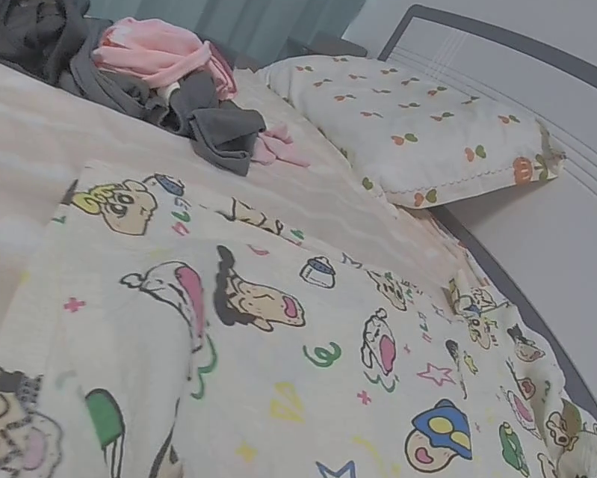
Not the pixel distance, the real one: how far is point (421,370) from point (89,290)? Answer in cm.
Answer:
Best guess: 20.3 cm.
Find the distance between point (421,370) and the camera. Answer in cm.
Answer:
24.4 cm or so.
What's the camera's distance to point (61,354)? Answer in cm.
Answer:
It's roughly 10.1 cm from the lens.
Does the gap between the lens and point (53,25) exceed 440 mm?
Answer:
nope
